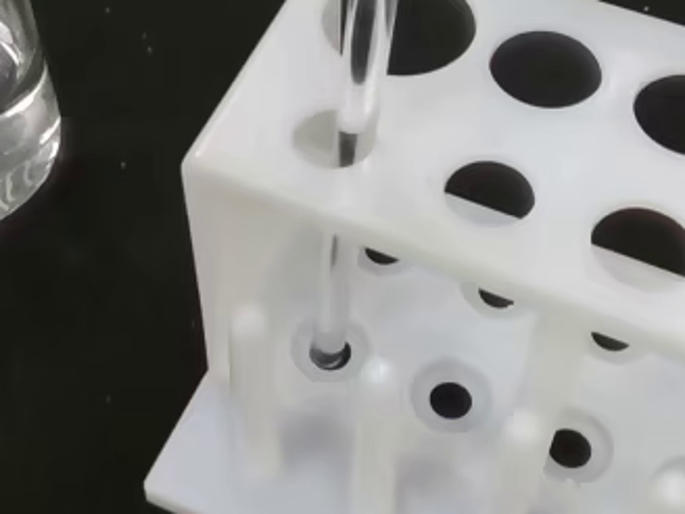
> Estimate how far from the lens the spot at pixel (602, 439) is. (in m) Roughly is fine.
~0.29m
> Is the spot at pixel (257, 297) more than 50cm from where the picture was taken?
Nope
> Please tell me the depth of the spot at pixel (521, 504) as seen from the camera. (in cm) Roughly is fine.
~25cm
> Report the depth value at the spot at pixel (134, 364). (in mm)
~307mm
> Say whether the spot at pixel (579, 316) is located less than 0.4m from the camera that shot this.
Yep
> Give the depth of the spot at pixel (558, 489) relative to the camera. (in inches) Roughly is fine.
~11in
